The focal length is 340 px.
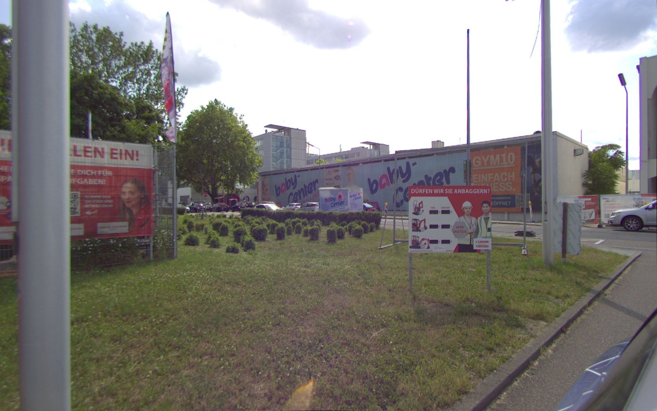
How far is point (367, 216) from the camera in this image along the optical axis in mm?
17427

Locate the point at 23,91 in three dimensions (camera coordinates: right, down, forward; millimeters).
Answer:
(-1350, -476, 1527)

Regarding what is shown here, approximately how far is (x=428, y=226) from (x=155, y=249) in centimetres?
525

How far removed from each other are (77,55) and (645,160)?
34.1m

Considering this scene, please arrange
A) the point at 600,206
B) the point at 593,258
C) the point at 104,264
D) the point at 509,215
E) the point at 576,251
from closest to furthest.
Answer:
the point at 104,264 < the point at 593,258 < the point at 576,251 < the point at 600,206 < the point at 509,215

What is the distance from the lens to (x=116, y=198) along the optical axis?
249 inches

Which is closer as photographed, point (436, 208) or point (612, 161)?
point (436, 208)

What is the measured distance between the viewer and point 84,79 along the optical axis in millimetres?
1673

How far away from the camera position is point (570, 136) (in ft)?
102

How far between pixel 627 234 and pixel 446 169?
2286cm

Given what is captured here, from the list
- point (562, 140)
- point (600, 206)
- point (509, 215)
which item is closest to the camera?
point (600, 206)

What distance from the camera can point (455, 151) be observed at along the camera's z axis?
37981mm

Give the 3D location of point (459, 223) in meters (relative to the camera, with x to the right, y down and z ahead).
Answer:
(2.10, 0.33, 5.27)

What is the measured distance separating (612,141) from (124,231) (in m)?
46.9

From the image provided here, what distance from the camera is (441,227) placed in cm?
528

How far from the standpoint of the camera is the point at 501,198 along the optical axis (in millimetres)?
32797

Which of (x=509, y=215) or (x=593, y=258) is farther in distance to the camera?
(x=509, y=215)

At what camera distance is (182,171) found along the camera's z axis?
66280mm

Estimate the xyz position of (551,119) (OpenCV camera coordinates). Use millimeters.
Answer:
(4608, -1596, 6876)

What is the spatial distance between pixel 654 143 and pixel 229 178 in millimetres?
61408

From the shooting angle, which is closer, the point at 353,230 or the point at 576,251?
the point at 576,251

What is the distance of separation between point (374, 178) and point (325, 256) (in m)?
36.1

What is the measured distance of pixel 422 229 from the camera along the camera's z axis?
5.22m
